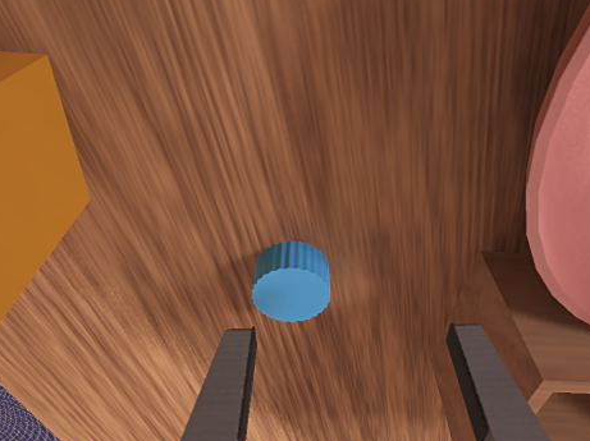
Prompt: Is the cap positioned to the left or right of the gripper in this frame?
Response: left

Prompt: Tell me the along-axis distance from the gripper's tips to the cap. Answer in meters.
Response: 0.04

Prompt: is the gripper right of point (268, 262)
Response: yes

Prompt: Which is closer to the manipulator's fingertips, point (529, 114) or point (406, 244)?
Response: point (406, 244)

